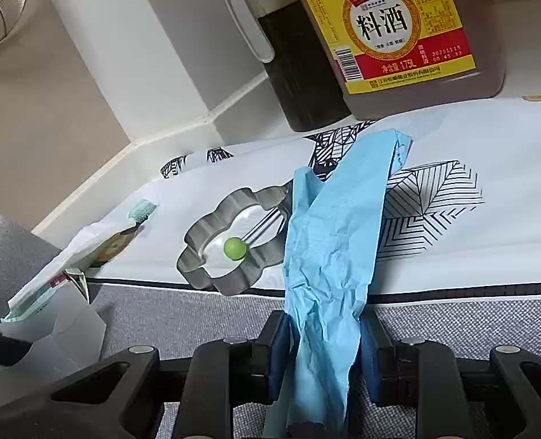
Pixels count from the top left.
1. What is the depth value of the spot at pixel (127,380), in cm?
8.0cm
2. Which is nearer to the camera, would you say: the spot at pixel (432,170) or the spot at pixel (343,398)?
the spot at pixel (343,398)
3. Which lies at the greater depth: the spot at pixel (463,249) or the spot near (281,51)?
the spot near (281,51)
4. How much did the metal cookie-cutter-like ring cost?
Can't tell from the photo
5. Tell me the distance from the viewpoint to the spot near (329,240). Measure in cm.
15.5cm
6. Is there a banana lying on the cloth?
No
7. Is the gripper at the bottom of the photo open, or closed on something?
Closed on something
